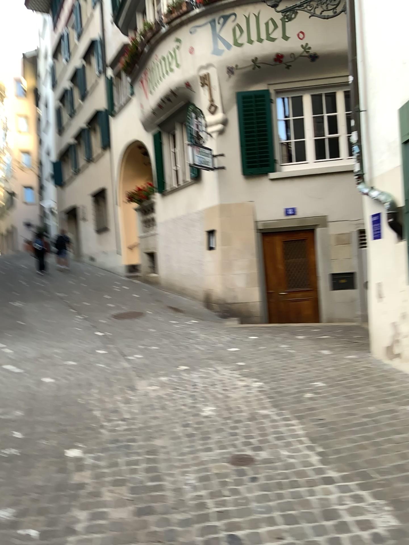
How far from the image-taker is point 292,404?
3.77 meters

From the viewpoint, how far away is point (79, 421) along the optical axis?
3654 millimetres

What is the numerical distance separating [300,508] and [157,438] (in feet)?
4.18

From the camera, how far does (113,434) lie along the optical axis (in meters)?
3.38

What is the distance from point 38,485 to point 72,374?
85.6 inches

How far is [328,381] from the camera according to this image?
4.33 metres

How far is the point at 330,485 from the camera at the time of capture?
2471mm

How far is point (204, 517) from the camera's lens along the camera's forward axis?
2.33 m

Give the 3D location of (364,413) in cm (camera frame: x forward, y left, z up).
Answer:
(344, -121, -110)

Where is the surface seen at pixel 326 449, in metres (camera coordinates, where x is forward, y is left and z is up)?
(2.89, -0.78, -1.16)

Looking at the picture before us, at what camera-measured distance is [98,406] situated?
3971mm

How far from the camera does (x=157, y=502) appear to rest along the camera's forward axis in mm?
2469

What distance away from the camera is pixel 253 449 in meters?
2.99

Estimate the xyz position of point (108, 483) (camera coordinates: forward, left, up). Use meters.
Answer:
(2.68, 0.56, -1.27)
